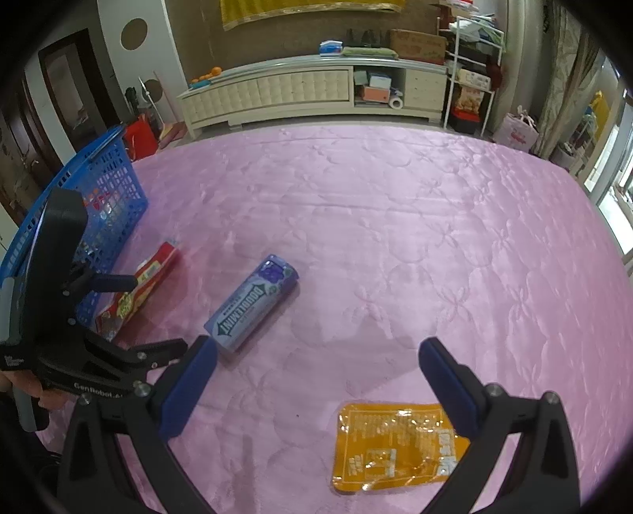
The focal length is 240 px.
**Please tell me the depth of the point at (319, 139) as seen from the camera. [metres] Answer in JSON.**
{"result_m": 0.310}

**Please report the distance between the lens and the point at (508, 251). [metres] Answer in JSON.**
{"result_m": 0.183}

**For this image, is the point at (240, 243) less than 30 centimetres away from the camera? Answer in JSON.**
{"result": true}

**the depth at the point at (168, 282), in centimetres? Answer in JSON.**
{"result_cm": 19.6}

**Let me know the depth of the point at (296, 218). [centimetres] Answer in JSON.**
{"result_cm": 22.4}

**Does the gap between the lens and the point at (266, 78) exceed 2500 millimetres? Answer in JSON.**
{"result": false}

